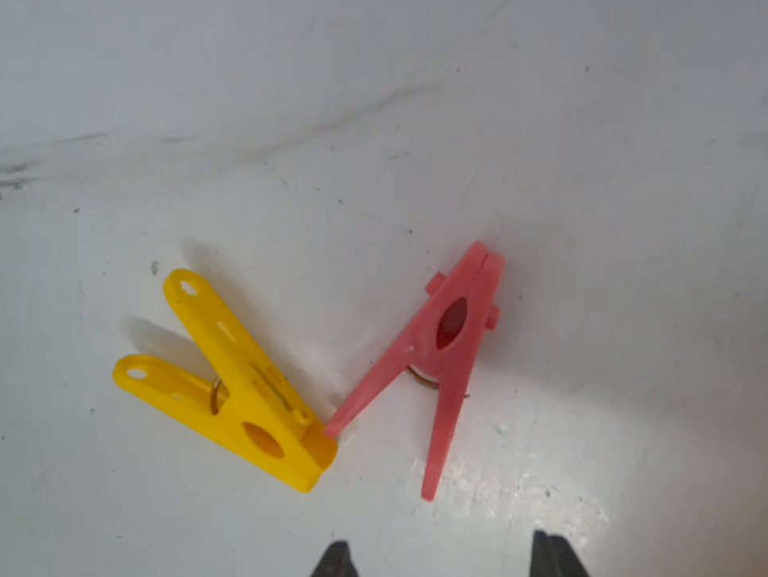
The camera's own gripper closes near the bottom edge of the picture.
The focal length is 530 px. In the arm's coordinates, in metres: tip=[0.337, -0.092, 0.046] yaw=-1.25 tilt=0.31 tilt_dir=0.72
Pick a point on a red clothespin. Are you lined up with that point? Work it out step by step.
Red clothespin: at (435, 346)
Going straight down, the gripper lands at: (442, 464)
Error right in the image ≈ -0.001 m
Error up in the image ≈ 0.029 m
Image right, in the arm's axes = (cos(yaw), sin(yaw)) = (cos(-1.25), sin(-1.25)) = (0.315, -0.949)
Image up, in the arm's axes = (-sin(yaw), cos(yaw)) = (0.949, 0.315)
Move = error right × image right + error up × image up = -0.001 × (0.315, -0.949) + 0.029 × (0.949, 0.315) = (0.027, 0.010) m
Target = tip + move = (0.337, -0.092) + (0.027, 0.010) = (0.364, -0.082) m
Length of the move = √(0.027² + 0.010²) = 0.029 m
Lined up (within 0.02 m)? 0.029 ≥ 0.02, so no
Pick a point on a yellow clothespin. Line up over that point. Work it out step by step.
Yellow clothespin: at (251, 412)
Going straight down, the gripper lands at: (442, 464)
Error right in the image ≈ -0.045 m
Error up in the image ≈ 0.012 m
Image right, in the arm's axes = (cos(yaw), sin(yaw)) = (cos(-1.25), sin(-1.25)) = (0.315, -0.949)
Image up, in the arm's axes = (-sin(yaw), cos(yaw)) = (0.949, 0.315)
Move = error right × image right + error up × image up = -0.045 × (0.315, -0.949) + 0.012 × (0.949, 0.315) = (-0.003, 0.046) m
Target = tip + move = (0.337, -0.092) + (-0.003, 0.046) = (0.334, -0.046) m
Length of the move = √((-0.003)² + 0.046²) = 0.046 m
Lined up before moving (within 0.02 m)? 0.046 ≥ 0.02, so no
